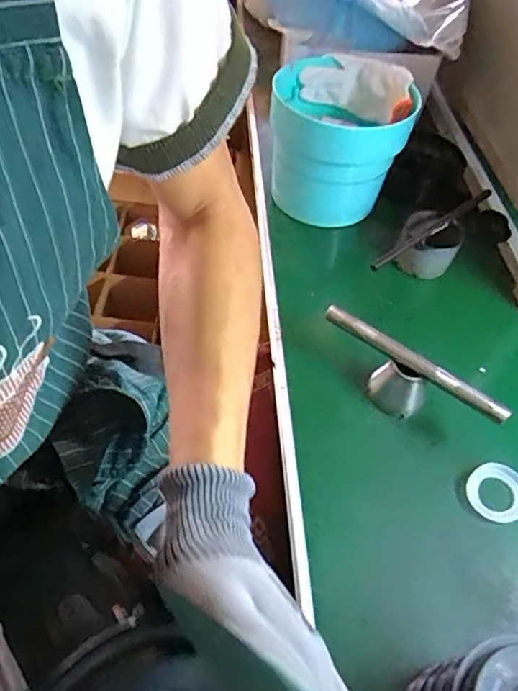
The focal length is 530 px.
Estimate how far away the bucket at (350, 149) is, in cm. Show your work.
Edge pixels: (342, 54), (342, 228)
Actual size: about 24.5 cm
Size in pixels = 228 - 54 = 174 px
Distance = focal length * actual size / size in pixels = 530 * 24.5 / 174 = 74.6 cm
